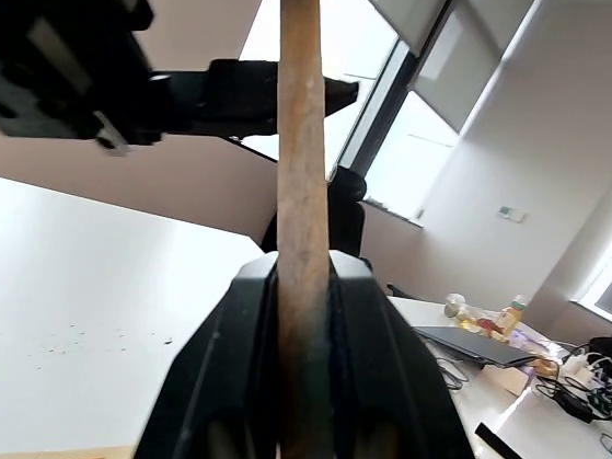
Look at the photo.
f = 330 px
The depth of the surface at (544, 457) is 59.6 cm.
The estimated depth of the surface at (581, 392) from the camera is 100.4 cm.
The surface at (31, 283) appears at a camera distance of 43.7 cm.
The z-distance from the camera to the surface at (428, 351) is 6.2 cm.
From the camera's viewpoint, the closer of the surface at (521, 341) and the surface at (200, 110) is the surface at (200, 110).
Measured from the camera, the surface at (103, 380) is 35.1 cm away.
